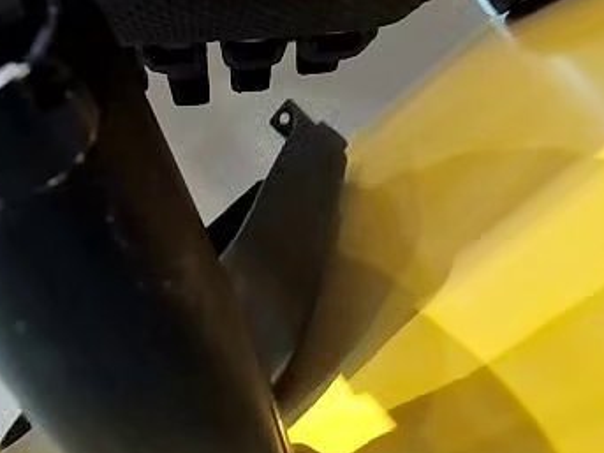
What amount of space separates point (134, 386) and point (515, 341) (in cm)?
6.6

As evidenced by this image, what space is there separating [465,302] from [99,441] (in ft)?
0.264

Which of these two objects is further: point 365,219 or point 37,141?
point 365,219

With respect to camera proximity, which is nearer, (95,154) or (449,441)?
(95,154)

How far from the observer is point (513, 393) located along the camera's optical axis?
0.298 ft

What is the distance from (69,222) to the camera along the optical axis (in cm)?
5.9

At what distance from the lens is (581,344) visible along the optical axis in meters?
0.090

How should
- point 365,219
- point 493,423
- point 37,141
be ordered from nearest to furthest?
point 37,141 → point 493,423 → point 365,219

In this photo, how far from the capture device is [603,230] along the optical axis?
111 mm

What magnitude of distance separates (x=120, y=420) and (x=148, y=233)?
1.13 inches

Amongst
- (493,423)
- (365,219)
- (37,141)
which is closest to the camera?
(37,141)

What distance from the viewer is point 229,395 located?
83 millimetres

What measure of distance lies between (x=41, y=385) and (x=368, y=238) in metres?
0.140

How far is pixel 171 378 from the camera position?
7.4cm

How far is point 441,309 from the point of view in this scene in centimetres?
12.5

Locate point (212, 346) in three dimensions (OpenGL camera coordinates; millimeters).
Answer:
(-13, -18, -78)

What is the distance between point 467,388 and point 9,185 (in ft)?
0.267

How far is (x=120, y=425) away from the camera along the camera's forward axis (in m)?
0.074

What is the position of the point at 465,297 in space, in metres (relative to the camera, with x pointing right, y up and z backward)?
(0.034, -0.015, -0.123)

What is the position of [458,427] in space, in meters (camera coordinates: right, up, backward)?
(0.025, -0.032, -0.092)

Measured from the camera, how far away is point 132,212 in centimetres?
6.4

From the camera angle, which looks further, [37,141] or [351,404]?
[351,404]

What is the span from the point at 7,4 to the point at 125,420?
0.056 meters
